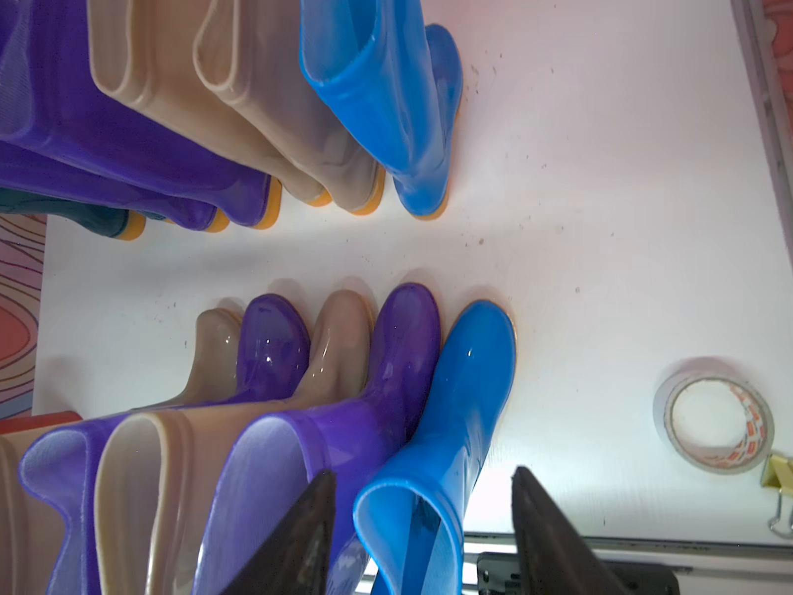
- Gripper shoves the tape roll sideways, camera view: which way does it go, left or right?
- Right.
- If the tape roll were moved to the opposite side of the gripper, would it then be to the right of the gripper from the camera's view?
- No.
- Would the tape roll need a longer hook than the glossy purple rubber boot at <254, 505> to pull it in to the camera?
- Yes.
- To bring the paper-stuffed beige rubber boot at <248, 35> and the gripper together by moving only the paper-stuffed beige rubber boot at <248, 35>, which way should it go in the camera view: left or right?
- Right.
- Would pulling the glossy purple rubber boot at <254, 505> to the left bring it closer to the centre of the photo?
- No.
